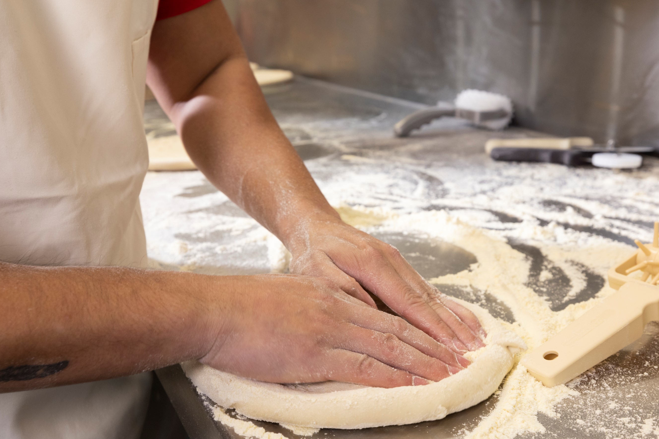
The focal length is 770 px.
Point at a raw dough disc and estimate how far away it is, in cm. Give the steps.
Location: (360, 396)
Endpoints: (200, 391), (505, 374)
Apparent size = sqrt((505 - 200)^2 + (391 - 374)^2) = 305 px
Physical size: about 20.8 cm
Distance from the camera = focal length * physical size / apparent size = 770 * 20.8 / 305 = 52.5 cm
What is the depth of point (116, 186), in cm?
59.0
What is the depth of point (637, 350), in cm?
57.0
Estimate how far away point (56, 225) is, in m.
0.551
